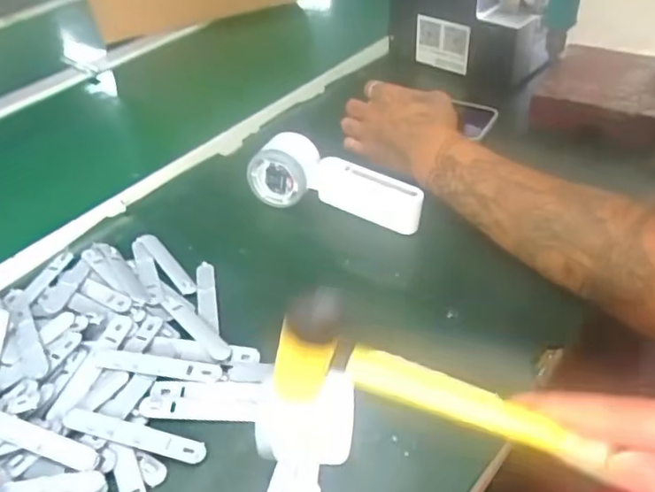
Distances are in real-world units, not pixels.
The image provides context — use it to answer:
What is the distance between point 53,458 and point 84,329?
11.0 cm

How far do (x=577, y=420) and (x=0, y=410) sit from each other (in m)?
0.349

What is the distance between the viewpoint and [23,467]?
37.9cm

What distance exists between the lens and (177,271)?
526 millimetres

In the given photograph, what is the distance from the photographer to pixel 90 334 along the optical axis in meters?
0.462

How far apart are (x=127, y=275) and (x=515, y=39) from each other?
55.9 cm

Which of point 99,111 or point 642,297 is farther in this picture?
point 99,111

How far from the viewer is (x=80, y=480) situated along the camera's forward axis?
0.369 meters

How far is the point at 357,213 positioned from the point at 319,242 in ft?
0.153

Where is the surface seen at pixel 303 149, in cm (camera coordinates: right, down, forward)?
(-2.4, -9.4, 59.2)

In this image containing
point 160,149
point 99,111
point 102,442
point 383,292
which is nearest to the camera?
point 102,442

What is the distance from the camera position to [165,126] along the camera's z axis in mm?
1032

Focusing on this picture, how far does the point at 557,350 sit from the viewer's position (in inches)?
17.25

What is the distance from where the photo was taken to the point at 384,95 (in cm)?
61.9

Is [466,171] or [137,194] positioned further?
[137,194]

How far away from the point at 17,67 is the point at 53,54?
7.2cm

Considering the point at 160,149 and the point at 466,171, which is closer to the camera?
the point at 466,171

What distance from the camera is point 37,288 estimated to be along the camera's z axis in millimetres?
510

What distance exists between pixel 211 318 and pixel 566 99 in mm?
439

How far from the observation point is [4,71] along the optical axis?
1089 mm

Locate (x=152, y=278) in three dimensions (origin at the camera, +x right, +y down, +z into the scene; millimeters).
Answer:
(-149, 28, 518)

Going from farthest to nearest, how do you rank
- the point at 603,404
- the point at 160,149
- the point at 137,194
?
the point at 160,149 > the point at 137,194 > the point at 603,404

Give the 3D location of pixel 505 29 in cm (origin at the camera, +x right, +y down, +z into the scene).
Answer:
(21.9, -26.6, 74.7)
